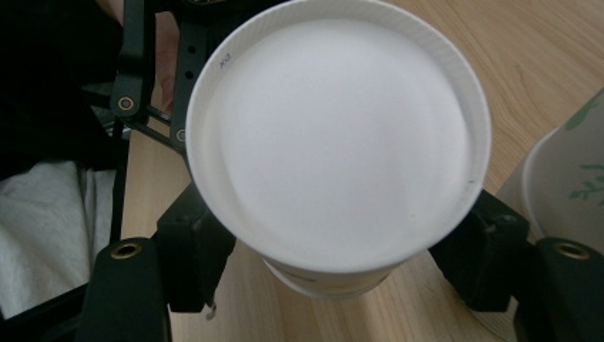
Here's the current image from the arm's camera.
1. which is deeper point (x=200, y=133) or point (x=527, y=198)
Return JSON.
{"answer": "point (x=527, y=198)"}
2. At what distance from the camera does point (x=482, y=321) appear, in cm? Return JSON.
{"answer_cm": 16.6}
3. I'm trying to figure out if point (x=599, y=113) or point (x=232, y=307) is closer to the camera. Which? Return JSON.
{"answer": "point (x=599, y=113)"}
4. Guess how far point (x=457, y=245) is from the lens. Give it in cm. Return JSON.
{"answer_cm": 7.7}
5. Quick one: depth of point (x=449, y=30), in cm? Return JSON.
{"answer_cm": 29.2}
